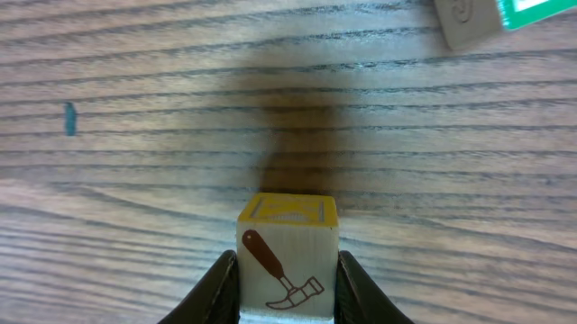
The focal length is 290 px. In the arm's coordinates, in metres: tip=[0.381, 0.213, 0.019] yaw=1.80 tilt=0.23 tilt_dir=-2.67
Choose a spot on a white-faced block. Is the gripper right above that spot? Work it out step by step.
White-faced block: at (287, 226)
Spot straight below the gripper: (285, 267)
Offset right in the image ~ 0.001 m
Offset up in the image ~ 0.018 m
Image right, in the arm's axes = (cos(yaw), sin(yaw)) = (cos(1.80), sin(1.80)) = (-0.227, 0.974)
Image up, in the arm's axes = (-sin(yaw), cos(yaw)) = (-0.974, -0.227)
Move = offset right * image right + offset up * image up = 0.001 * (-0.227, 0.974) + 0.018 * (-0.974, -0.227) = (-0.018, -0.003) m
New position = tip + move = (0.381, 0.213) + (-0.018, -0.003) = (0.363, 0.210) m
Distance to move = sqrt((-0.018)**2 + (-0.003)**2) = 0.018 m
Lined up (within 0.02 m)? 0.018 < 0.02, so yes
